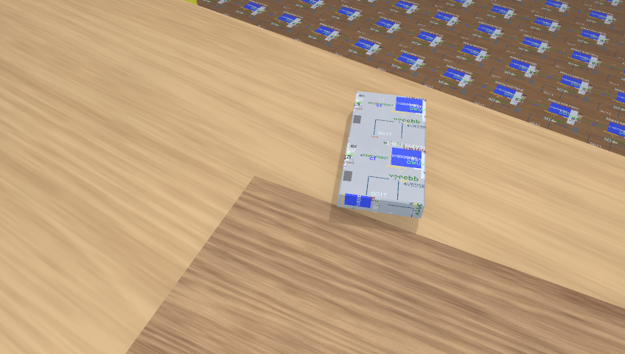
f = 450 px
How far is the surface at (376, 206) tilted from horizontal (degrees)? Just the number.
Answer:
90
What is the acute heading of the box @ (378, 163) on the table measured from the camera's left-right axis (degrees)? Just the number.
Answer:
80
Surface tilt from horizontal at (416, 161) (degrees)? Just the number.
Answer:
0
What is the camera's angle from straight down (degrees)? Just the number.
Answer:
41
